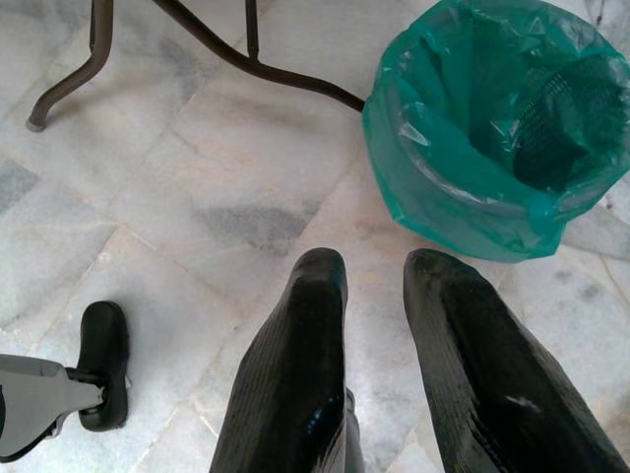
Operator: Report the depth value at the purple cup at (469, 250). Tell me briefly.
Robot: I can't find the purple cup in this picture.
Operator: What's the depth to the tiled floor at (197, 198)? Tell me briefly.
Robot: The camera sees the tiled floor at (197, 198) at a depth of 68.5 cm.
